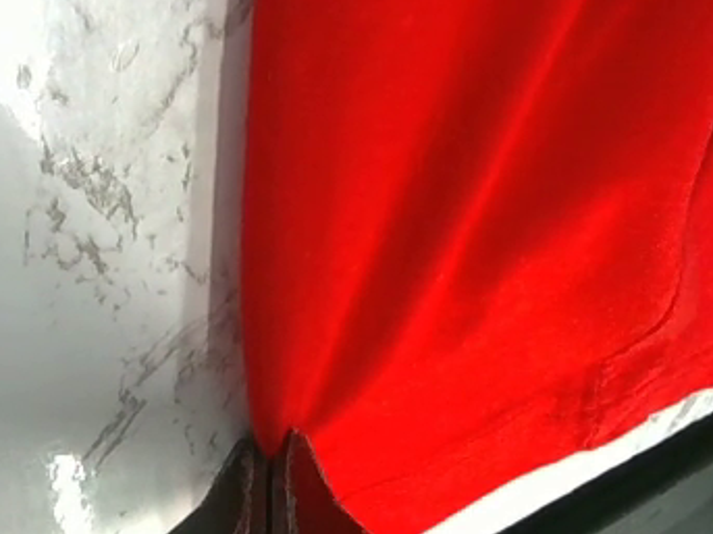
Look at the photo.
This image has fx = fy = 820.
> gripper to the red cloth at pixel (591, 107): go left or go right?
right
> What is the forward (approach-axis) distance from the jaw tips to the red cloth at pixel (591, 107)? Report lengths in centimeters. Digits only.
4.8
